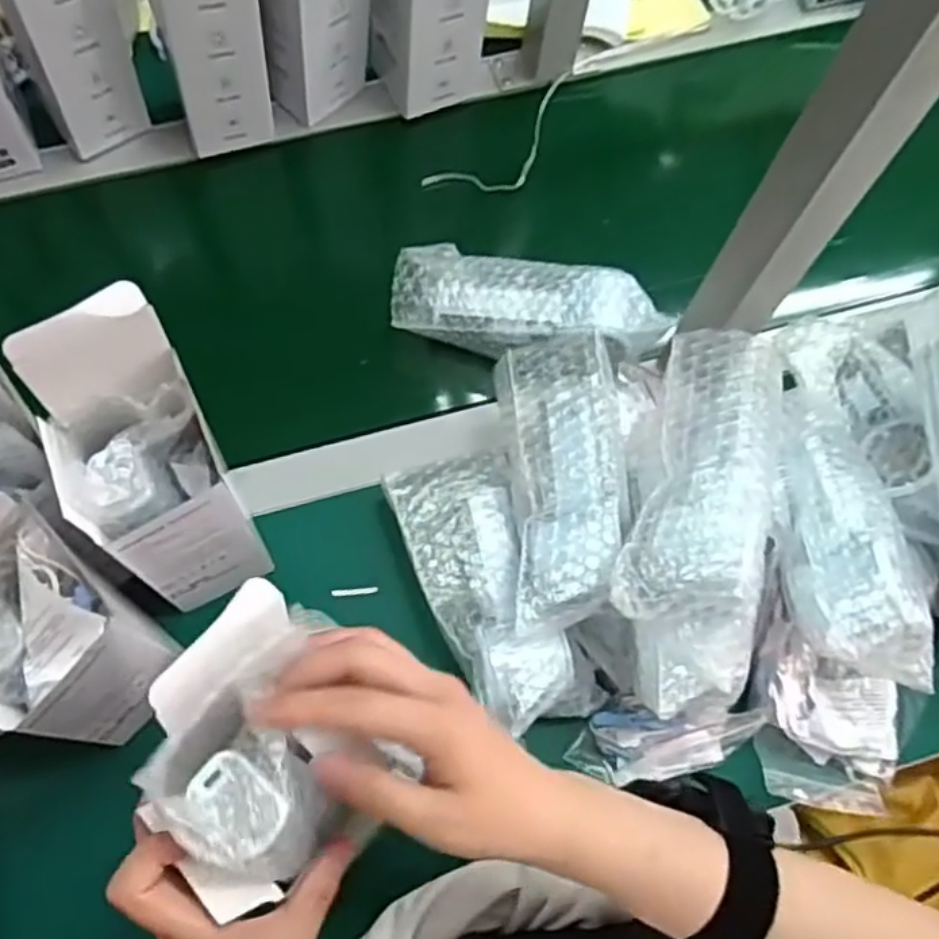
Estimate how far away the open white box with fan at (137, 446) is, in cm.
46.6
